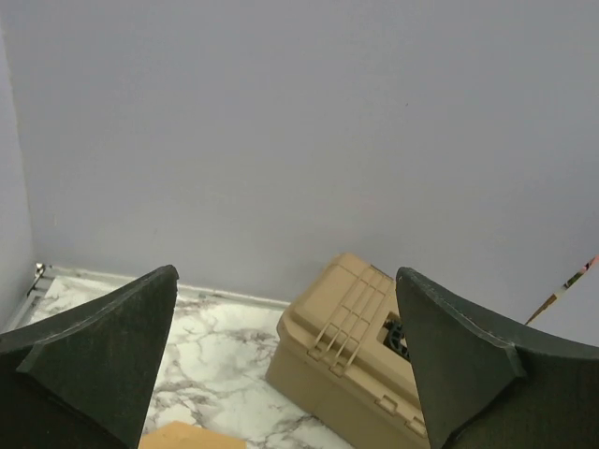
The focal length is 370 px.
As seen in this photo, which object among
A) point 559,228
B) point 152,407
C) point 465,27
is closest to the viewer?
point 465,27

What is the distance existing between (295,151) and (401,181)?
0.698ft

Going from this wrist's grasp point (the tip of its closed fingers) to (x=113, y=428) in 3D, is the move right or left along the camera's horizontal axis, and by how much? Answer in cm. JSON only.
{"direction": "left", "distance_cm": 4.5}

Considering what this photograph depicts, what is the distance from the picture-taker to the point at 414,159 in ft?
2.19

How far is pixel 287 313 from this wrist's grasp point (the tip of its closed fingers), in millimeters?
439

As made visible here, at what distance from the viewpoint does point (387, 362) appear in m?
0.53

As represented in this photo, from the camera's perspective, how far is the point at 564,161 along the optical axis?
69.9cm

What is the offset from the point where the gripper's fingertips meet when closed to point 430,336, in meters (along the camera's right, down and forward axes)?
(0.045, 0.014, -0.038)

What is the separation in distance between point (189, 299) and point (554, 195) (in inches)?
31.07

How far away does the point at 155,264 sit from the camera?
0.73m

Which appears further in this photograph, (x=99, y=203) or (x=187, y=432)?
(x=99, y=203)

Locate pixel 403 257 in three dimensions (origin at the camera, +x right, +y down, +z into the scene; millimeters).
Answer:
(226, 64, 820)

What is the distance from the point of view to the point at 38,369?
2.80 inches

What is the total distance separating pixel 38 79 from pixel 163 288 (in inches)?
22.31

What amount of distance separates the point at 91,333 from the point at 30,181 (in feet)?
2.25

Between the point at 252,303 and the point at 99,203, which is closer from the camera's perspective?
the point at 99,203

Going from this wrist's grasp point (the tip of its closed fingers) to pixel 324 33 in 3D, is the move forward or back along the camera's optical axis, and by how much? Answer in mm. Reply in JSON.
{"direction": "forward", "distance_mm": 375}

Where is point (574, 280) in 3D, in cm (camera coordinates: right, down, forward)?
(67.9, 12.8, 90.7)

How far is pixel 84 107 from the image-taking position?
21.92 inches

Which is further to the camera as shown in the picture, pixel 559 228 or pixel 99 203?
pixel 559 228

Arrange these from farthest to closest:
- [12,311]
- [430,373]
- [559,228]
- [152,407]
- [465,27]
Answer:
[559,228], [12,311], [152,407], [465,27], [430,373]

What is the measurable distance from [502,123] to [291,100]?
37.3 centimetres

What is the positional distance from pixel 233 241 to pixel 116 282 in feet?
0.83

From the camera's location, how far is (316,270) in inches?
32.21

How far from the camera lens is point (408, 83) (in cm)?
58.1

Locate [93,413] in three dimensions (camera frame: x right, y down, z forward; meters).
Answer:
(-0.052, 0.046, 0.090)

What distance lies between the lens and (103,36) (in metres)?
0.50
